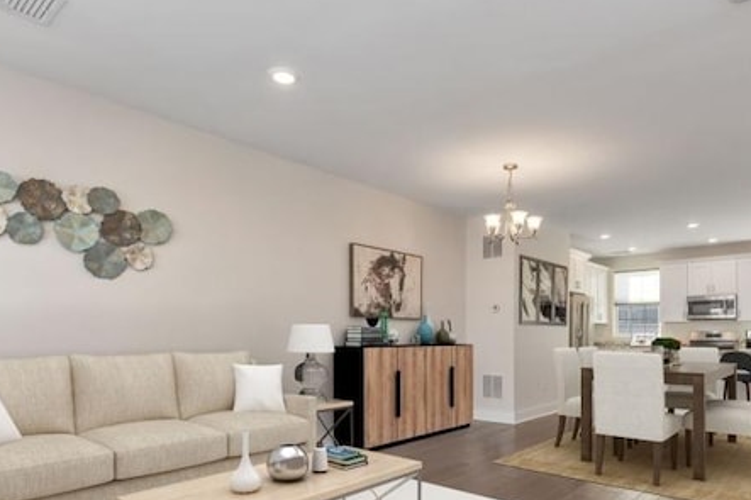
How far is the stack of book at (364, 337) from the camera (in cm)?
516.4
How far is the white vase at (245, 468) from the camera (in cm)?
213.5
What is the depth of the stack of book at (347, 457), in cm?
258.8
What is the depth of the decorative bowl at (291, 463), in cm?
227.3
